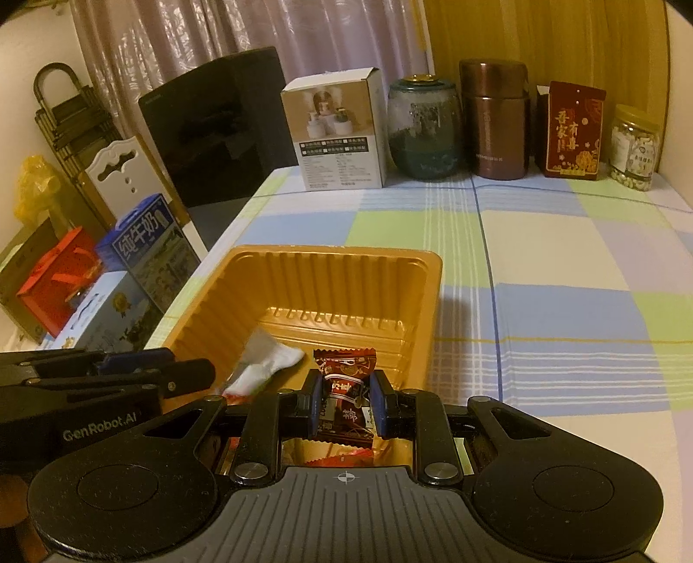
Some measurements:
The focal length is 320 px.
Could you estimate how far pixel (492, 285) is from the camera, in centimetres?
31.6 cm.

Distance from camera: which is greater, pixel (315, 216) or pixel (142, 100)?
Pixel (142, 100).

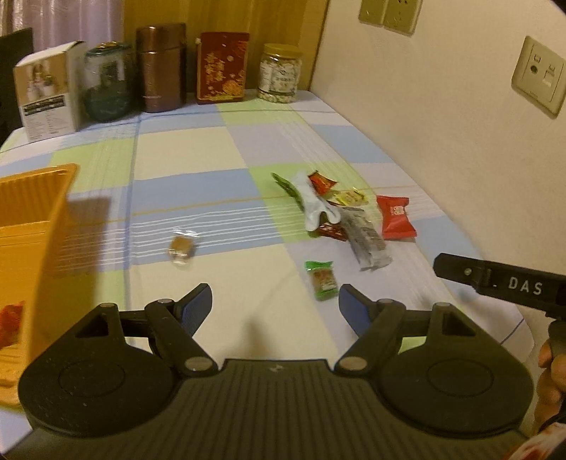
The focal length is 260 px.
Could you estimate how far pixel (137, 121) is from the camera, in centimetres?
46.3 cm.

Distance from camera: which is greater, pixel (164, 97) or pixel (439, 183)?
Pixel (164, 97).

